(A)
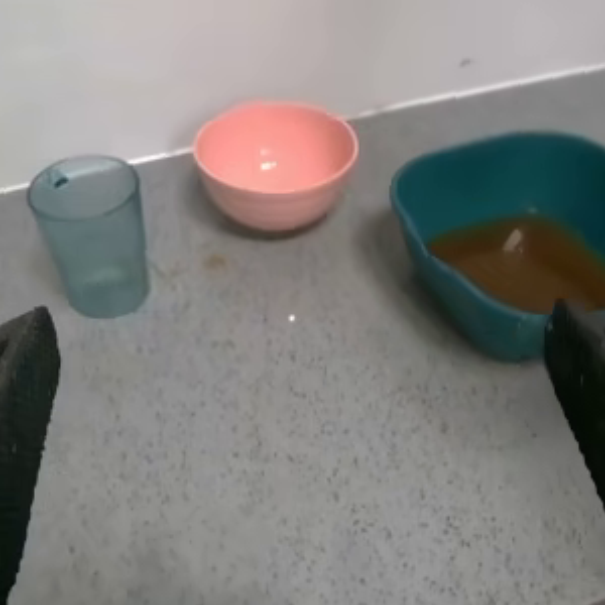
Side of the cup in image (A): left.
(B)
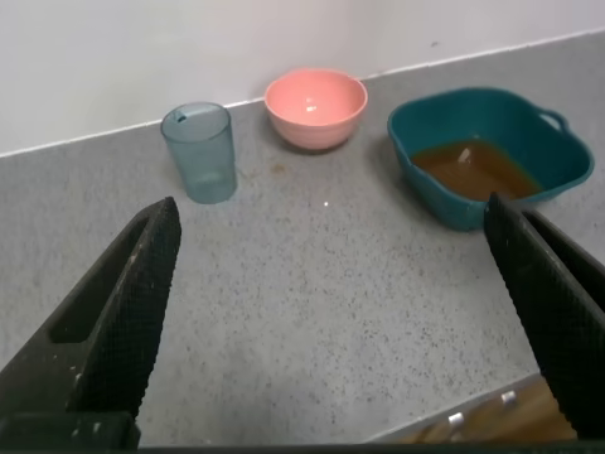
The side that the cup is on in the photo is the left.
